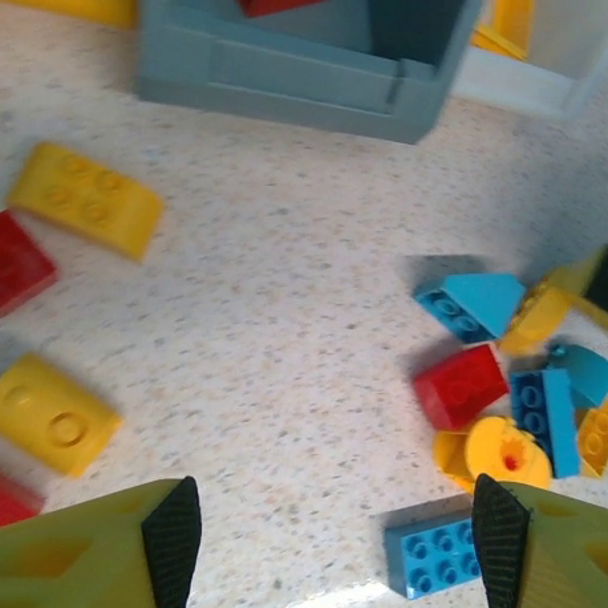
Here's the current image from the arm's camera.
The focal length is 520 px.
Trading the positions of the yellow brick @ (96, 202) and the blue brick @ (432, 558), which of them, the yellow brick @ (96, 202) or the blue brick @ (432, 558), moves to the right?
the yellow brick
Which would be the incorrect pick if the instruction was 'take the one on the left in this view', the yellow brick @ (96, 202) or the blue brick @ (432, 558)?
the blue brick
